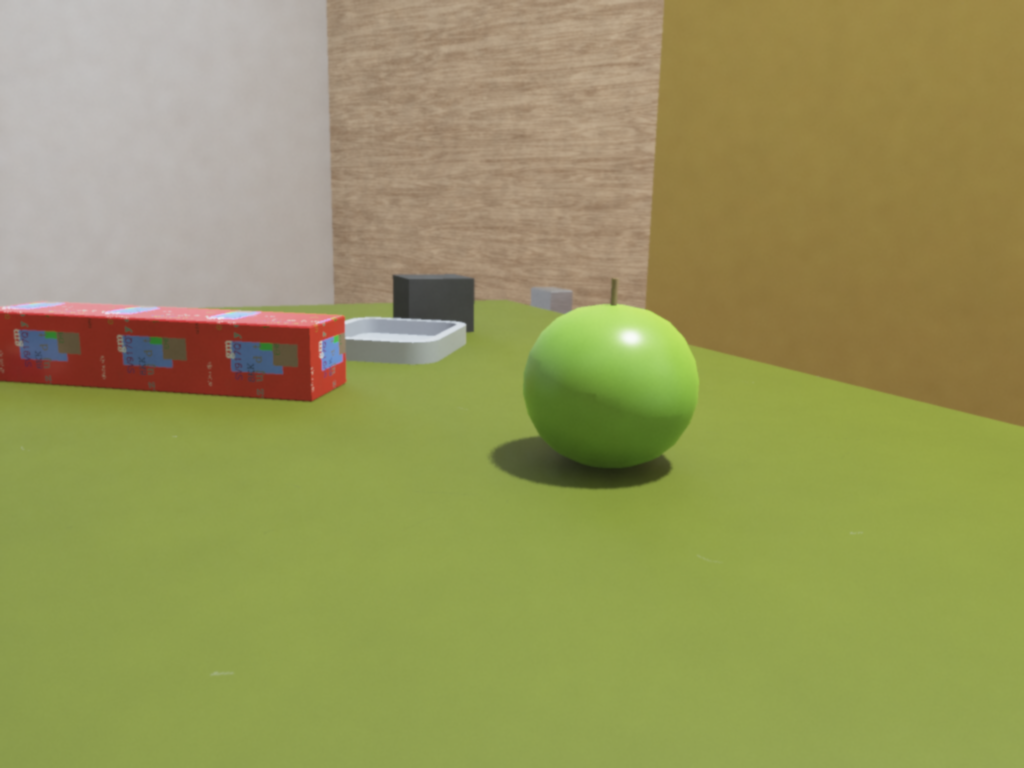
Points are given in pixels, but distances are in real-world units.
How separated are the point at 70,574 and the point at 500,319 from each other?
0.522 metres

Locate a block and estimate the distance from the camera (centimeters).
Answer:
(434, 298), 59.3 centimeters

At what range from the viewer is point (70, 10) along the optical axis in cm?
249.0

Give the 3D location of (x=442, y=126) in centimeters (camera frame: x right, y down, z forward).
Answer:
(-29.4, -108.9, 320.4)

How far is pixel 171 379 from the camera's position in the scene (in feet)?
1.255

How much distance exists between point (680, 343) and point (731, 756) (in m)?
0.159

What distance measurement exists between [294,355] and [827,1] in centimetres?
59.8

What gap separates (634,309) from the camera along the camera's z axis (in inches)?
10.85

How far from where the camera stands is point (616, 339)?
0.258 meters

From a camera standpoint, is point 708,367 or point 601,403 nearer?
point 601,403

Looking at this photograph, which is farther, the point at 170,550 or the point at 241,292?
the point at 241,292

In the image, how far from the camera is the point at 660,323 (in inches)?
10.62

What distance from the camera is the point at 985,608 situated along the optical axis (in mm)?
186

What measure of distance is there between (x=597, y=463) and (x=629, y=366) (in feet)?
0.129

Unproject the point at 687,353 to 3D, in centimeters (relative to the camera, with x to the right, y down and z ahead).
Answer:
(6.2, -1.1, 27.0)

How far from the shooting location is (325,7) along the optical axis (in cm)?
341.0

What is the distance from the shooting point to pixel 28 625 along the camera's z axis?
16.8 cm
